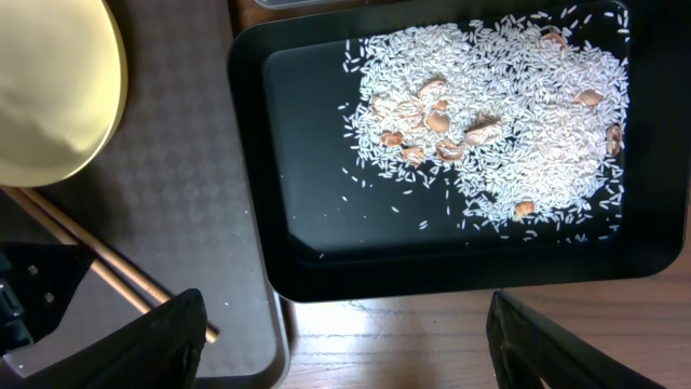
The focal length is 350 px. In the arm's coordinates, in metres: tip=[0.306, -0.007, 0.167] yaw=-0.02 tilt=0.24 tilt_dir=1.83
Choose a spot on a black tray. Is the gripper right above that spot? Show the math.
Black tray: pixel (384, 258)
Spot straight below the gripper: (359, 194)
Gap right in the image: about 0.021 m
Gap up in the image: about -0.052 m
Image right, in the arm's axes = (cos(yaw), sin(yaw)) = (cos(-0.02), sin(-0.02)) = (1.000, -0.020)
Image up, in the arm's axes = (-sin(yaw), cos(yaw)) = (0.020, 1.000)
Move = gap right * image right + gap up * image up = 0.021 * (1.000, -0.020) + (-0.052) * (0.020, 1.000) = (0.020, -0.052) m
Target = tip + move = (0.306, -0.007) + (0.020, -0.052) = (0.326, -0.059) m
Length of the move = sqrt(0.020^2 + (-0.052)^2) = 0.056 m
Lined up (within 0.02 m)? 0.056 >= 0.02, so no
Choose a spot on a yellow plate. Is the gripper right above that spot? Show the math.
Yellow plate: pixel (63, 64)
Spot straight below the gripper: (359, 194)
Gap right in the image: about -0.226 m
Gap up in the image: about 0.096 m
Image right, in the arm's axes = (cos(yaw), sin(yaw)) = (cos(-0.02), sin(-0.02)) = (1.000, -0.020)
Image up, in the arm's axes = (-sin(yaw), cos(yaw)) = (0.020, 1.000)
Move = gap right * image right + gap up * image up = -0.226 * (1.000, -0.020) + 0.096 * (0.020, 1.000) = (-0.224, 0.101) m
Target = tip + move = (0.306, -0.007) + (-0.224, 0.101) = (0.082, 0.094) m
Length of the move = sqrt((-0.224)^2 + 0.101^2) = 0.246 m
Lined up (within 0.02 m)? 0.246 >= 0.02, so no
